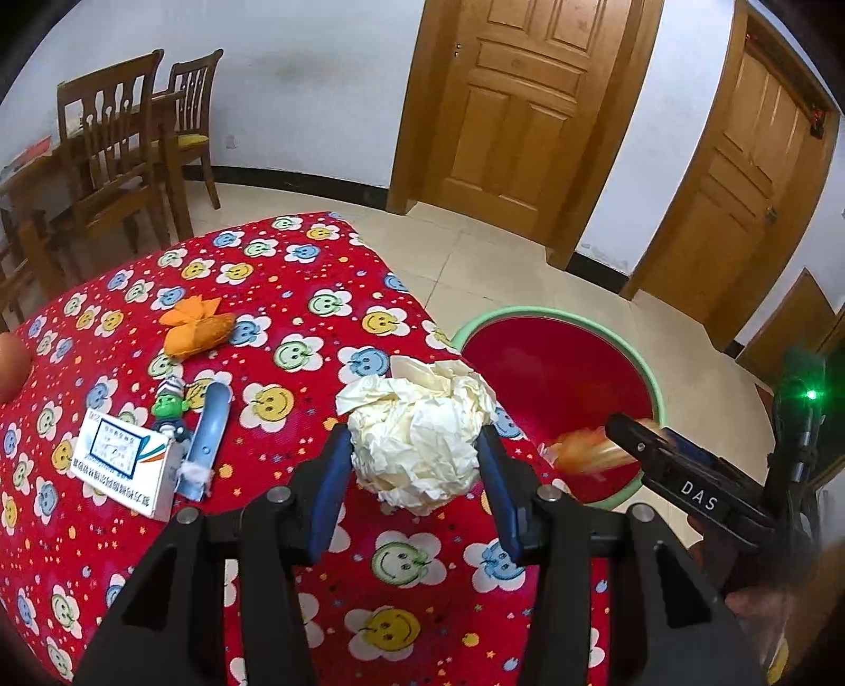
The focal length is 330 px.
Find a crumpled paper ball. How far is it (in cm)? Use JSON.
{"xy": [420, 449], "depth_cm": 9.8}
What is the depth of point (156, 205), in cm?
86.1
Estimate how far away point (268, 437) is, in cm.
17.9
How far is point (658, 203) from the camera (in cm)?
111.3
